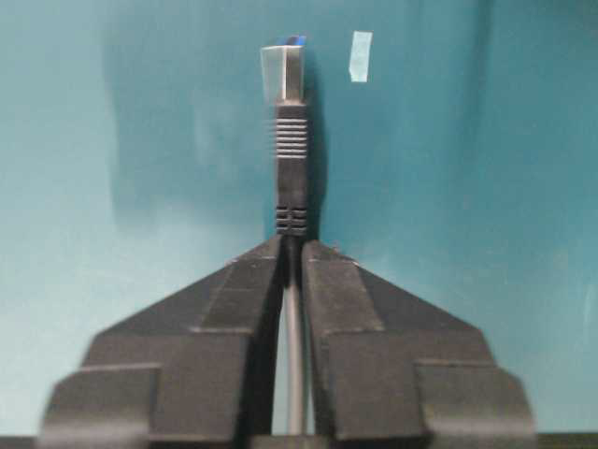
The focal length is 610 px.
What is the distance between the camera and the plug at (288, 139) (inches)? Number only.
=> 6.1
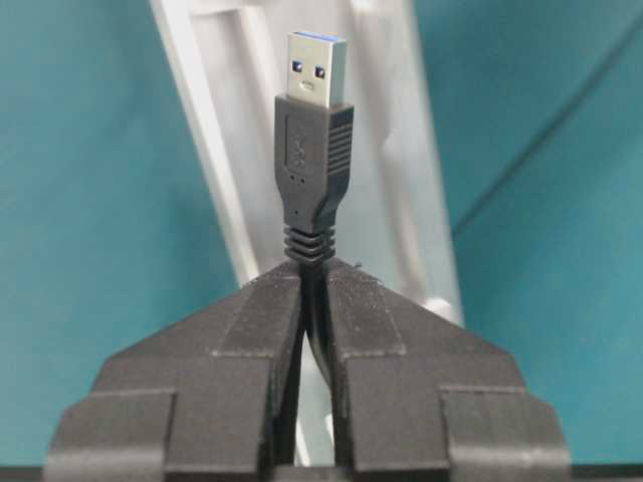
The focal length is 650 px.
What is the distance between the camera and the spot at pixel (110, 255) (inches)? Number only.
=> 7.3
